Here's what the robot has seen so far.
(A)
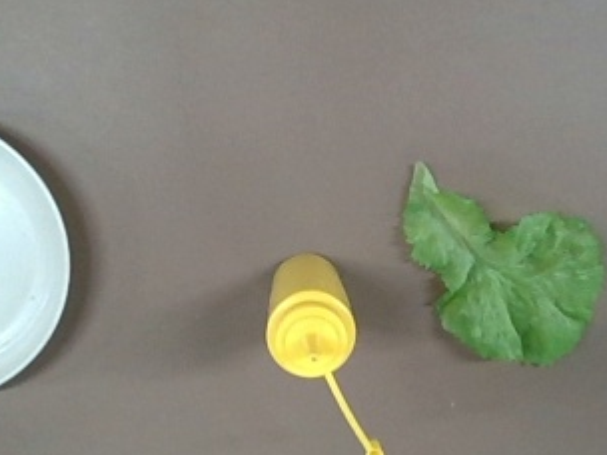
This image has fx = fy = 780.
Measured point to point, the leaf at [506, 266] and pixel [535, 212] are 45 millimetres apart.
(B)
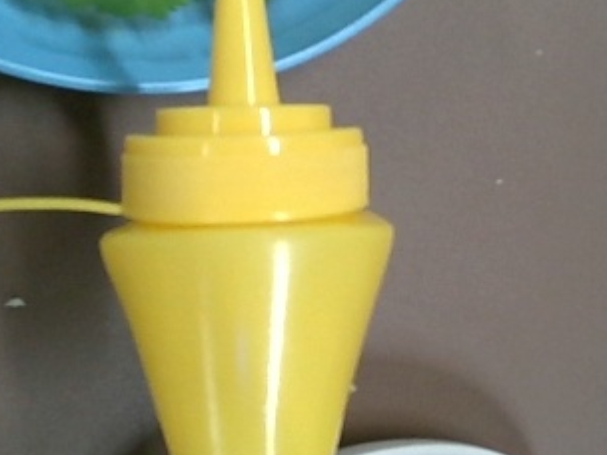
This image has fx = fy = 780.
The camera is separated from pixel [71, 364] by 222 millimetres.
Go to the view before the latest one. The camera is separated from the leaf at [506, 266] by 536 millimetres.
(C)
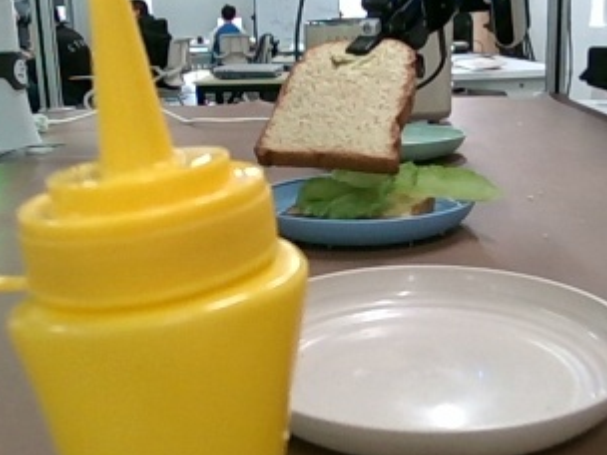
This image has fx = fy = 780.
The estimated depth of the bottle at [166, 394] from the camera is 100 millimetres.
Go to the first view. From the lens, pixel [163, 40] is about 528 millimetres away.
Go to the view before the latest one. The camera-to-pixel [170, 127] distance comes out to 118 millimetres.
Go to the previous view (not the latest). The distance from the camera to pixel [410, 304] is 257 millimetres.
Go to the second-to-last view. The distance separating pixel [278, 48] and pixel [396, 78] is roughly 52 millimetres.
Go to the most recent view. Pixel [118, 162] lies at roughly 102 millimetres from the camera.
